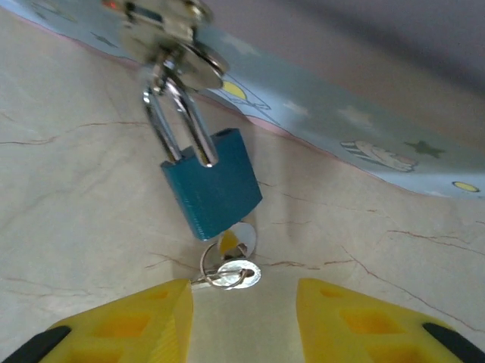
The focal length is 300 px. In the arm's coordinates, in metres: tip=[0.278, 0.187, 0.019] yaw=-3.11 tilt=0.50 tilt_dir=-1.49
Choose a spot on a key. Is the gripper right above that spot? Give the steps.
Key: pixel (241, 242)
Going straight down, the gripper lands at: (244, 287)
Offset right in the picture ≈ -0.001 m
Offset up in the picture ≈ 0.015 m
Picture right, in the arm's axes = (cos(yaw), sin(yaw)) = (cos(-3.11), sin(-3.11)) = (-1.000, -0.032)
Picture up, in the arm's axes = (-sin(yaw), cos(yaw)) = (0.032, -1.000)
Move = offset right * picture right + offset up * picture up = -0.001 * (-1.000, -0.032) + 0.015 * (0.032, -1.000) = (0.001, -0.015) m
Goal = tip + move = (0.278, 0.187) + (0.001, -0.015) = (0.279, 0.172) m
Length of the move = sqrt(0.001^2 + (-0.015)^2) = 0.015 m
Lined up (within 0.02 m)? 0.015 < 0.02, so yes
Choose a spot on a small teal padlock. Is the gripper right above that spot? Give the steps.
Small teal padlock: pixel (212, 189)
Going straight down, the gripper lands at: (244, 287)
Offset right in the picture ≈ -0.008 m
Offset up in the picture ≈ 0.032 m
Picture right, in the arm's axes = (cos(yaw), sin(yaw)) = (cos(-3.11), sin(-3.11)) = (-1.000, -0.032)
Picture up, in the arm's axes = (-sin(yaw), cos(yaw)) = (0.032, -1.000)
Move = offset right * picture right + offset up * picture up = -0.008 * (-1.000, -0.032) + 0.032 * (0.032, -1.000) = (0.009, -0.032) m
Goal = tip + move = (0.278, 0.187) + (0.009, -0.032) = (0.287, 0.155) m
Length of the move = sqrt(0.009^2 + (-0.032)^2) = 0.033 m
Lined up (within 0.02 m)? 0.033 >= 0.02, so no
